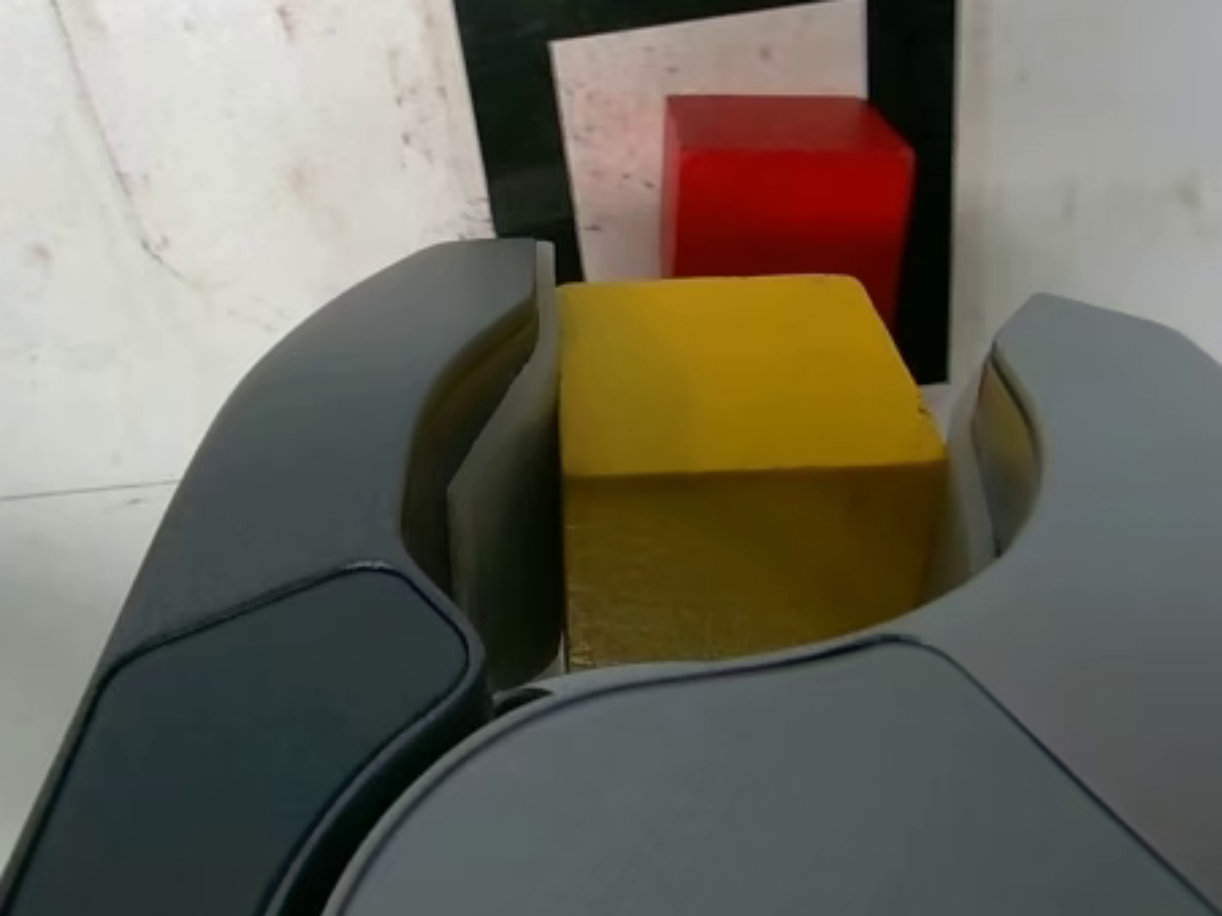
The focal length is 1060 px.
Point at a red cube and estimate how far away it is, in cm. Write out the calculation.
Position in the image: (781, 182)
Opposite edges: (664, 182), (906, 215)
Size in pixels = √((906 - 664)² + (215 - 182)²) = 244 px
Real size ≈ 4.2 cm
Depth = focal length · real size / size in pixels = 1060 · 4.2 / 244 = 18.2 cm
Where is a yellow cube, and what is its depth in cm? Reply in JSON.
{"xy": [743, 546], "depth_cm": 10.6}
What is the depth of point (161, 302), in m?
0.244
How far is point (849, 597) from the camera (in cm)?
10.8
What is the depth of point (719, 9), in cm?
20.7
